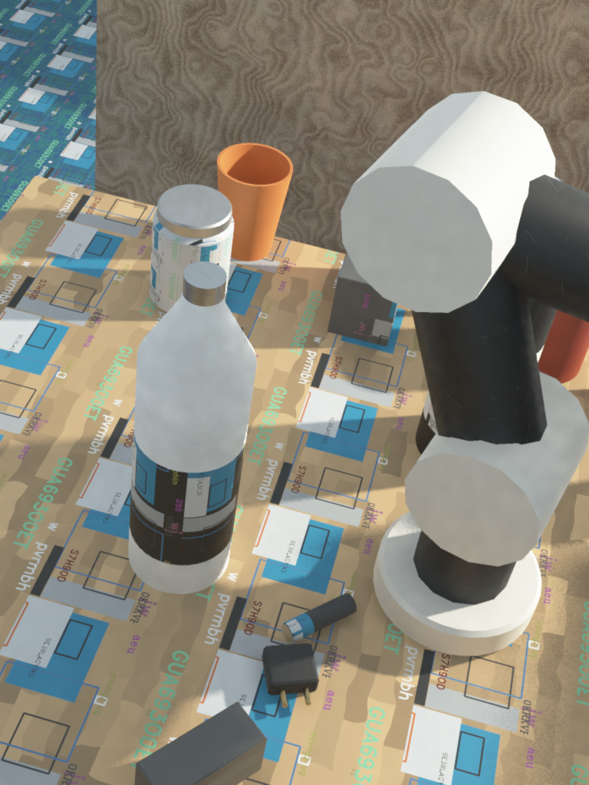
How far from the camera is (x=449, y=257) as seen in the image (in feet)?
2.480

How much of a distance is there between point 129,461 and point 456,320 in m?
0.407

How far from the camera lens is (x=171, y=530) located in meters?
0.936

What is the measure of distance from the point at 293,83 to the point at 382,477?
611 mm

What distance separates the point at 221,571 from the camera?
100.7cm

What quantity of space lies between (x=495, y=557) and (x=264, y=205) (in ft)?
1.735

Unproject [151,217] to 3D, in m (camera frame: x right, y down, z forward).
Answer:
(-0.166, -0.204, 1.367)

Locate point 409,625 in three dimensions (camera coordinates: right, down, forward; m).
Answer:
(0.096, 0.195, 0.979)

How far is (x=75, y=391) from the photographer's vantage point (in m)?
1.150

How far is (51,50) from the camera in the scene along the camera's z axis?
3.283 m

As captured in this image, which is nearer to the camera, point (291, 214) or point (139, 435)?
point (139, 435)

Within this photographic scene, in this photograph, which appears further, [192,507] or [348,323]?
[348,323]

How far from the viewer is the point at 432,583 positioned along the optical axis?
3.222 ft

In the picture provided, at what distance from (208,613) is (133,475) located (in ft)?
0.459

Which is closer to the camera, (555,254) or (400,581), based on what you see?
(555,254)

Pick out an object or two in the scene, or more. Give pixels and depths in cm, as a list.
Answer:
- plug [290, 671]: 93.3 cm
- bottle [189, 437]: 86.0 cm

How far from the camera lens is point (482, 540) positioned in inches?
35.19

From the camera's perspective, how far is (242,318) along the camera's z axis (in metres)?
1.259
